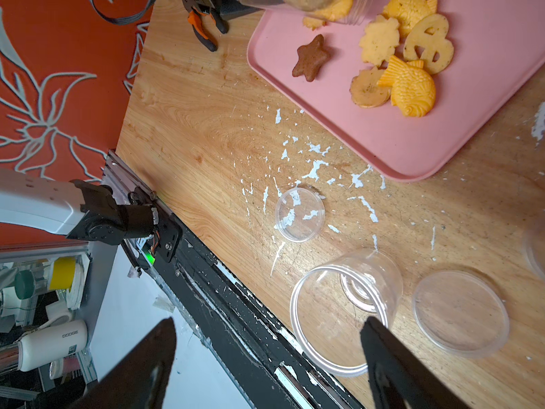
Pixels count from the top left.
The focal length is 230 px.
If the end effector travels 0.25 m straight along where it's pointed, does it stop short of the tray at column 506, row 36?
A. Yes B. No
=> B.
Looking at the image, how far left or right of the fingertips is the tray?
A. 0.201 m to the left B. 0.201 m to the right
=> B.
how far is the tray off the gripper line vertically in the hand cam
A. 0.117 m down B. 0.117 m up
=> B.
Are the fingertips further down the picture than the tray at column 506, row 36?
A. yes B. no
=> A.
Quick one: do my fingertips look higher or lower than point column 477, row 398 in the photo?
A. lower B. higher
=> B.
